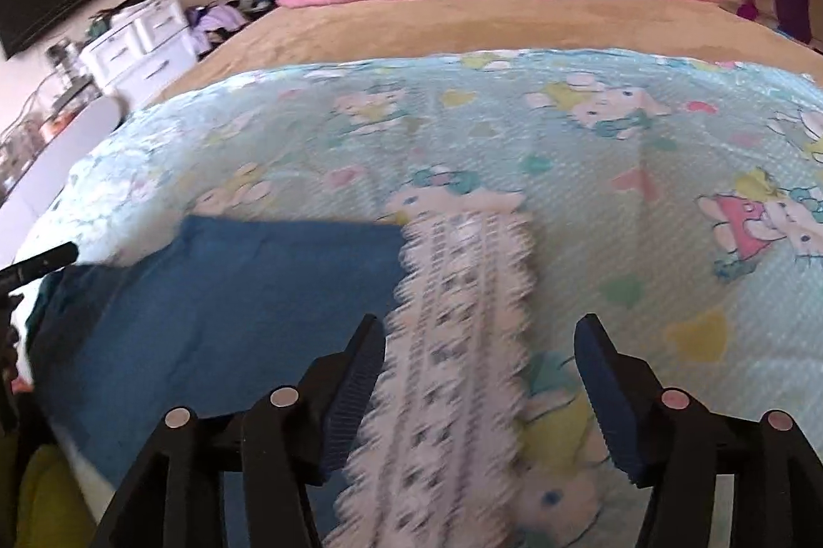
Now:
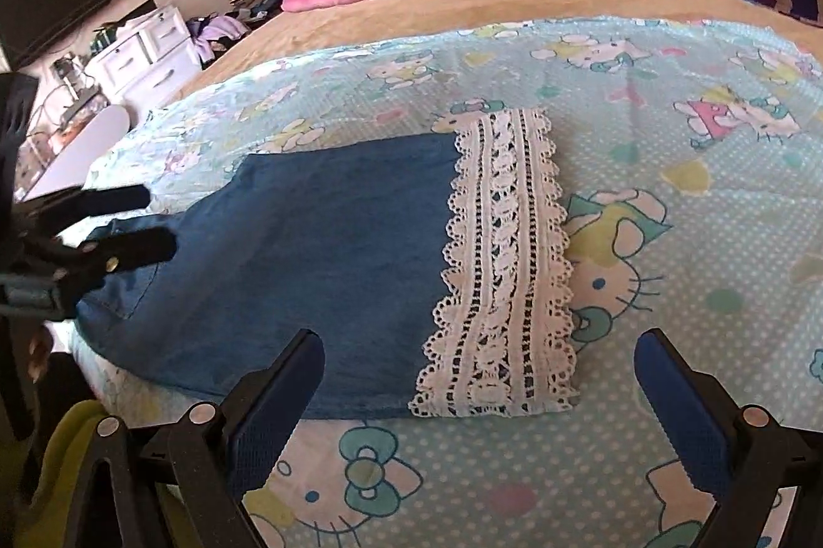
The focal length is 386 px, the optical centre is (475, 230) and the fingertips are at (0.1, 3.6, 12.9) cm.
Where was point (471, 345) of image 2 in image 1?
out of view
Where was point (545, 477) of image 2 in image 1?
out of view
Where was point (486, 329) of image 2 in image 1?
out of view
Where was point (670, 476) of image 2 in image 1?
out of view
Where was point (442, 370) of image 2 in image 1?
out of view
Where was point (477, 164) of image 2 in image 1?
[422, 295]
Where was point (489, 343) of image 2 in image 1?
out of view
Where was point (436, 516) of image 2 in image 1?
out of view
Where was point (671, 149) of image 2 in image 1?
[686, 281]
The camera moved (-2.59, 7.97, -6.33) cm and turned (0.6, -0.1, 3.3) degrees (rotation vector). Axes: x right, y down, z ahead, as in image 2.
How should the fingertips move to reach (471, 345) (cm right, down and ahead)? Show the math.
Match in image 1: out of view, so can't triangulate
Estimated depth ≈ 16.4 cm
Right of the camera = (x - centre x) · depth / focal length = (471 - 475) · 16.4 / 386 = -0.2 cm
Down from the camera = (y - centre y) · depth / focal length = (345 - 230) · 16.4 / 386 = 4.9 cm
From the fingertips = (right, down, depth) - fingertips = (-0.2, 4.9, 16.4) - (0.1, 3.6, 12.9) = (-0.3, 1.3, 3.5) cm
Between the fingers? no
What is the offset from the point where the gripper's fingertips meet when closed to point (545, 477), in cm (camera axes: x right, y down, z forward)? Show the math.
Match in image 1: out of view, so can't triangulate
Estimated depth ≈ 12.6 cm
Right of the camera ≈ 2.7 cm
Down from the camera ≈ 9.6 cm
From the fingertips = (right, down, depth) - fingertips = (2.7, 9.6, 12.6) - (0.1, 3.6, 12.9) = (2.6, 6.0, -0.3) cm
Between the fingers? no
